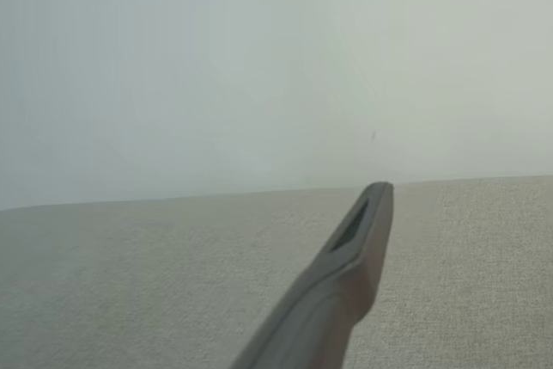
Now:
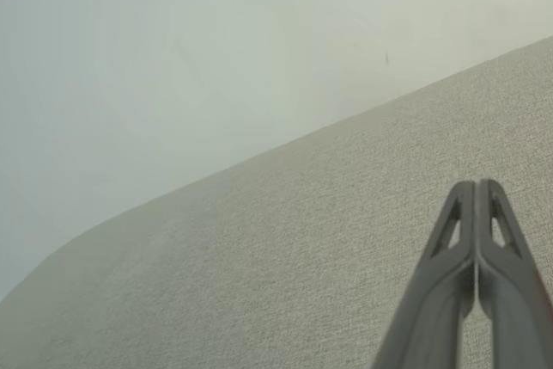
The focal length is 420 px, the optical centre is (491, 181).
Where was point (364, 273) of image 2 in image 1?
out of view
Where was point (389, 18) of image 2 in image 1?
[388, 102]
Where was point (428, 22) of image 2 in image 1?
[424, 118]
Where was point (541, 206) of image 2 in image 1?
out of view
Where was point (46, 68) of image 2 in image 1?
[23, 34]
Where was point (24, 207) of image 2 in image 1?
out of view
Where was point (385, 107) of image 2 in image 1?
[353, 199]
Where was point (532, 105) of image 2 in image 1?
[496, 263]
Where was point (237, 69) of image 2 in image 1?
[220, 99]
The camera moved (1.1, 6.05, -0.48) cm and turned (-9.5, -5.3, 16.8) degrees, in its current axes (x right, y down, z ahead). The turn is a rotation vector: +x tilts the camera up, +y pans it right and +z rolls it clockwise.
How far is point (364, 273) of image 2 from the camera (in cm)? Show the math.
Match in image 1: out of view, so can't triangulate
Depth ≈ 25.1 cm
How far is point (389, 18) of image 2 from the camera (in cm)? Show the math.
Match in image 1: (388, 102)
Lens distortion: small
With the camera's turn undone = (388, 102) rotated by (9.5, 5.3, -16.8) degrees = (396, 59)
Parallax in y = 59 − 18 = 41 px
Pixels from centre = 59 − 181 = -122 px
Depth = (focal length × move down − pixels from centre × move ahead) ÷ parallax = (420 × 6.05 − (-122) × (-0.48)) ÷ 41 = (2541 − 58.56) ÷ 41 = 2482.44 ÷ 41 = 60.5 cm
